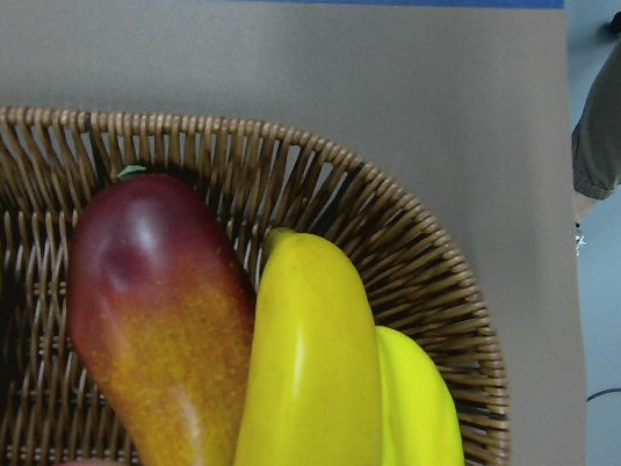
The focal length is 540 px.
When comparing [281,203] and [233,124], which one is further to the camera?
[281,203]

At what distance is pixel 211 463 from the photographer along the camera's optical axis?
17.8cm

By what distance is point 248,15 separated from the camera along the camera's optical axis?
25.6cm

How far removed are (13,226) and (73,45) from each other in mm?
89

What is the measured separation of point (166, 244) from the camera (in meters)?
0.19

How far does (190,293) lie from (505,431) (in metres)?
0.13

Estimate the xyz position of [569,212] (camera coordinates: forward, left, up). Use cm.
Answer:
(26.1, -12.6, 1.0)

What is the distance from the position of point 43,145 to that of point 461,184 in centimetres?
18.5

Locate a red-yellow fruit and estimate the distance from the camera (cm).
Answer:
[159, 307], 18.1 cm

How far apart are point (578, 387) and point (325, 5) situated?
221 millimetres

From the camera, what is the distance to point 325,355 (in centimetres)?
15.5

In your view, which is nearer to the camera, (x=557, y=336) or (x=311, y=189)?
(x=311, y=189)

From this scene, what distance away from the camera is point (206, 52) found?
0.25 m

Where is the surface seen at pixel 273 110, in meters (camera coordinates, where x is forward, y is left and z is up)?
(0.254, 0.018, 0.059)

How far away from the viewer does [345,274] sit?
176mm

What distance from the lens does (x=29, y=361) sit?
0.767 feet

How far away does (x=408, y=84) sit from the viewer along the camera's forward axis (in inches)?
10.21

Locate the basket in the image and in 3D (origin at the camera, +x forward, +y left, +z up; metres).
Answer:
(403, 240), at (0.222, -0.038, -0.003)

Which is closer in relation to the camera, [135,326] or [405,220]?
[135,326]
